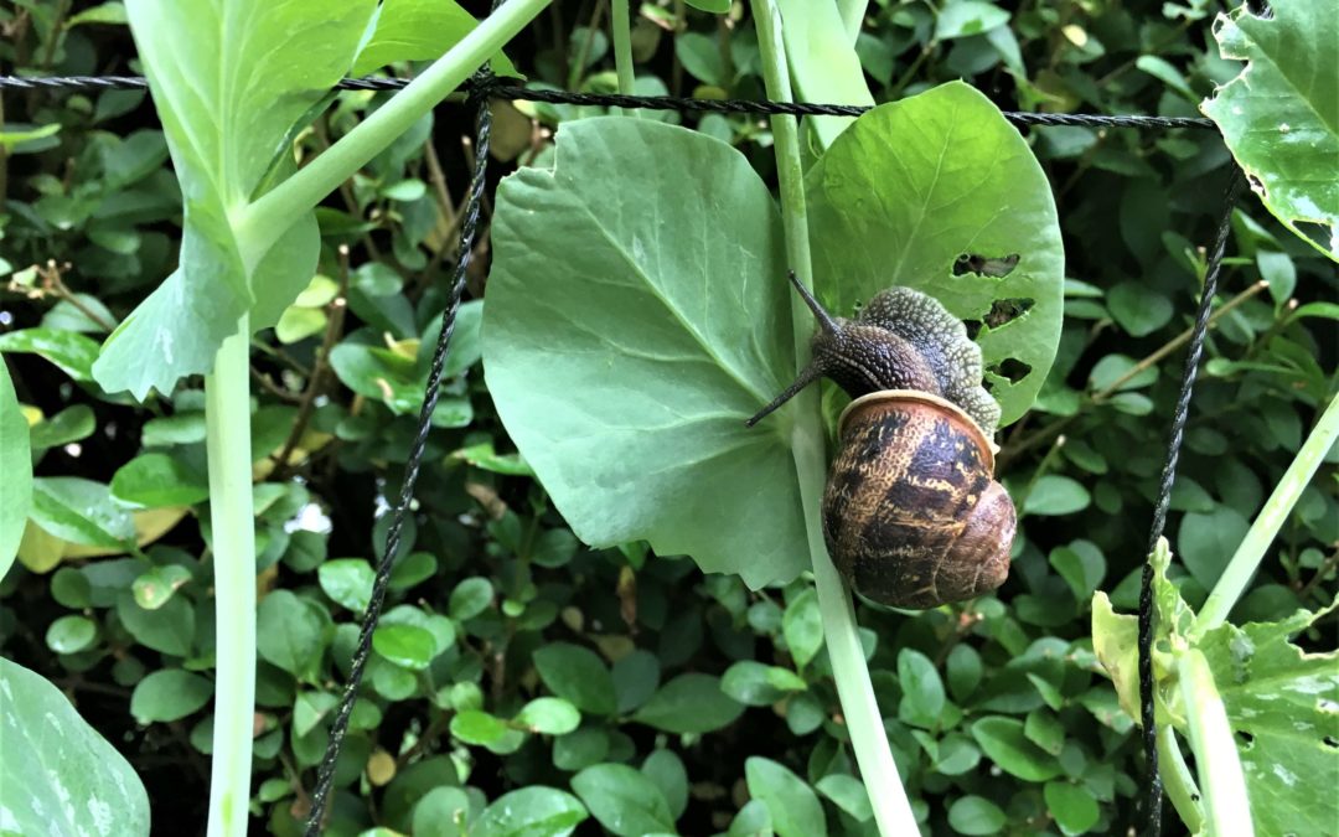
Length of the glossy leaf located at x=649, y=344?
3 inches

will need to grip the glossy leaf located at x=649, y=344, how wide is it
2 inches

What's the straight distance from the glossy leaf located at x=649, y=344 over to the thick plant stem located at x=233, y=580?
3 inches

